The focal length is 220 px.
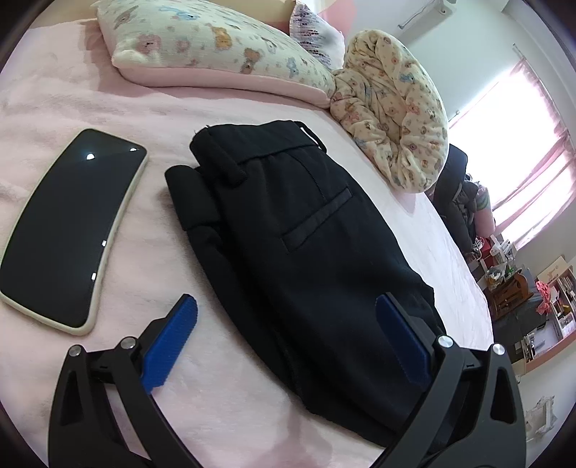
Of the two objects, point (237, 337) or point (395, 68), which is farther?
point (395, 68)

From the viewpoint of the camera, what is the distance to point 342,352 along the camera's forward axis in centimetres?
12.1

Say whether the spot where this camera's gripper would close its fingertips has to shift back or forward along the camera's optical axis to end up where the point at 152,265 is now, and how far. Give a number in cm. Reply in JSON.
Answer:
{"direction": "back", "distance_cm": 2.1}

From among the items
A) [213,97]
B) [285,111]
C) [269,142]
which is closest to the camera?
[269,142]

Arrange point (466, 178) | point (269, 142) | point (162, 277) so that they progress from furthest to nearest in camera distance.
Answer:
point (466, 178) → point (269, 142) → point (162, 277)

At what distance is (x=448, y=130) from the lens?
0.486 metres

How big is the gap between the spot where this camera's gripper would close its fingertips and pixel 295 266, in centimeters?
1.7

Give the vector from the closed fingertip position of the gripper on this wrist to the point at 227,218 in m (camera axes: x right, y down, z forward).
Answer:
(-0.036, -0.045, 0.001)

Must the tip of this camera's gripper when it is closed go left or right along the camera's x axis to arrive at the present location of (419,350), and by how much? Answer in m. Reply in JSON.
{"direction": "right", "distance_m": 0.050}

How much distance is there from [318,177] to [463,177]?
1670mm

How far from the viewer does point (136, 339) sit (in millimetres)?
63

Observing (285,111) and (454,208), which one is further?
(454,208)

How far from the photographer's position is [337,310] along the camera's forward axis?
0.140 meters

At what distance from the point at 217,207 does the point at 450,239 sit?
121.0 cm

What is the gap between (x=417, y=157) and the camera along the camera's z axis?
51.3 centimetres

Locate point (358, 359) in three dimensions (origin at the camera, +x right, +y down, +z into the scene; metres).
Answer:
(0.049, 0.085, 0.129)

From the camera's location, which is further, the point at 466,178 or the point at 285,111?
the point at 466,178

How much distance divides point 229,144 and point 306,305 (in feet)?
0.396

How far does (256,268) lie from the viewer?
12.4cm

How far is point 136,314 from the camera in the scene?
9.0 centimetres

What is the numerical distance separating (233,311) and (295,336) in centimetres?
3.8

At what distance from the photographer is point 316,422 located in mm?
111

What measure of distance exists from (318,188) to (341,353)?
0.129 metres

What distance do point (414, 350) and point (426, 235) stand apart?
65.6 centimetres

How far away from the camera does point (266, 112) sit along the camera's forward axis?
1.060 ft

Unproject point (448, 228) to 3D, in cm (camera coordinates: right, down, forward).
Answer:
(123.7, -5.6, 136.7)

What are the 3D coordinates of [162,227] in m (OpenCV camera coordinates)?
(-0.080, -0.005, 0.126)
